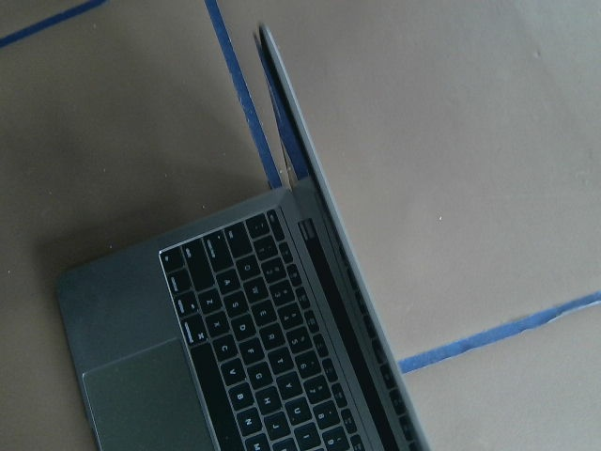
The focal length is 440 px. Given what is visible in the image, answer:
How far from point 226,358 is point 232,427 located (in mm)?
51

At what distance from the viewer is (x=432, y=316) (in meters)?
0.335

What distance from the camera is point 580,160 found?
0.341 meters

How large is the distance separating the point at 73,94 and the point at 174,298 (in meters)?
0.215

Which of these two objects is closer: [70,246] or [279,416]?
[279,416]

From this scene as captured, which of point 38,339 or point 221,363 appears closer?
point 221,363

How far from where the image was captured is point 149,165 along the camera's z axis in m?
0.382

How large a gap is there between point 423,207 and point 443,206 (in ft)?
0.053

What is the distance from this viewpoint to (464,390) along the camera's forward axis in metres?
0.323

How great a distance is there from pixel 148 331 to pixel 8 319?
130mm

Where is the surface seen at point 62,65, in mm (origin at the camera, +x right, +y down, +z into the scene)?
(-224, -153, 409)

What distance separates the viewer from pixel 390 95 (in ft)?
1.205

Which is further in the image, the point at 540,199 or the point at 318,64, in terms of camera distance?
the point at 318,64

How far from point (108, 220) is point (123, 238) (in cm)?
2.2

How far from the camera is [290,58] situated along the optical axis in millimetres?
383

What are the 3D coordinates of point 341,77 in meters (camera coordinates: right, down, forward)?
(0.035, -0.129, 0.375)

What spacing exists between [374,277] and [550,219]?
14.3 cm

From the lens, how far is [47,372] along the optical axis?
0.363 m

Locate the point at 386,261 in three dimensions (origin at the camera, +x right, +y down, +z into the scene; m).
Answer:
(0.068, 0.027, 0.345)

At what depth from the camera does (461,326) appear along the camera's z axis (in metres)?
0.331

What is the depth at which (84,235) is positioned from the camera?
1.244 feet
